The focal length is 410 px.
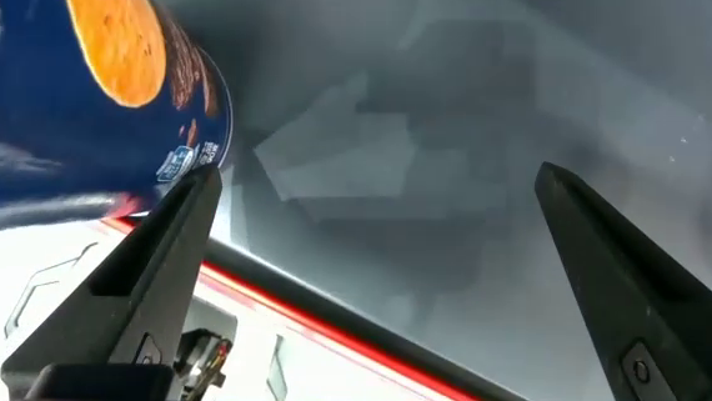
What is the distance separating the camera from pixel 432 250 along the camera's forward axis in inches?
6.43

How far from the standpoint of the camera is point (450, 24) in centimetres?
16.5

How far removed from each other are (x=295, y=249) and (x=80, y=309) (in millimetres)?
86

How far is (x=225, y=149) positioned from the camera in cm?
15.2

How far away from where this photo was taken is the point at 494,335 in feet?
0.55

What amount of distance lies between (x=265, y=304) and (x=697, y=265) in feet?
0.59

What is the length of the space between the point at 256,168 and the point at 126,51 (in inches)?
2.98

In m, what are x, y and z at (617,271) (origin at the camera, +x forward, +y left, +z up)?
(0.089, -0.055, -0.015)

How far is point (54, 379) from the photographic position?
62 millimetres

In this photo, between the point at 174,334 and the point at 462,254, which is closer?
the point at 174,334

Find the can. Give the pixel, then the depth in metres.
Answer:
(71,79), 0.067 metres

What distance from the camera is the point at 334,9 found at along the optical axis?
0.16 meters

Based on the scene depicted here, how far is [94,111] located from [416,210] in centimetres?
11.5

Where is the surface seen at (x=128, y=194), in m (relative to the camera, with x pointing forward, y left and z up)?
(0.099, 0.055, 0.001)

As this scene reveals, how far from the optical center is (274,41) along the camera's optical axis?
6.12 inches

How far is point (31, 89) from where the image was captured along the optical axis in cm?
6.1

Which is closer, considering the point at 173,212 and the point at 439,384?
the point at 173,212

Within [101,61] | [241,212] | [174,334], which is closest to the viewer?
[101,61]
